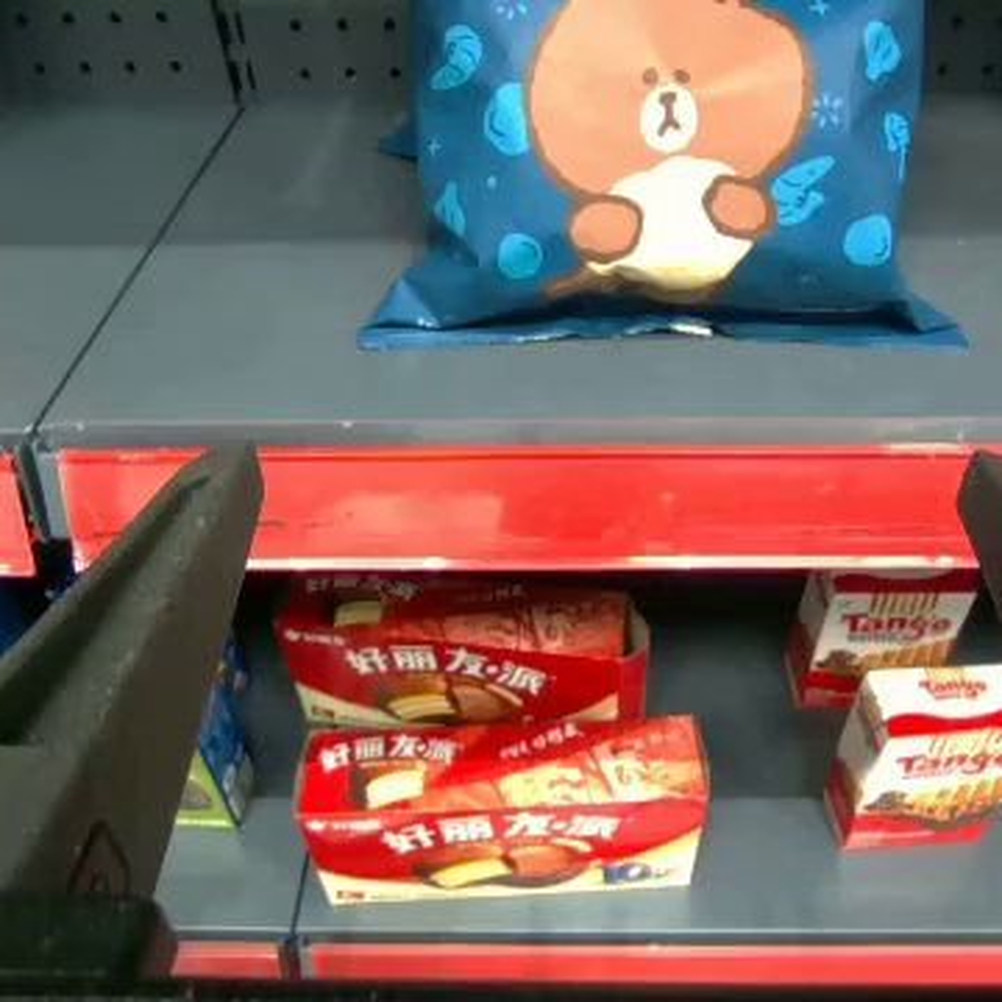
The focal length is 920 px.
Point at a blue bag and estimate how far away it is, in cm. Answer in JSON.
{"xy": [658, 137], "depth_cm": 30.5}
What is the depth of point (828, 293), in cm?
34.4
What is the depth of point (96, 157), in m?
0.455
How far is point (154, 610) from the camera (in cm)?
9.1
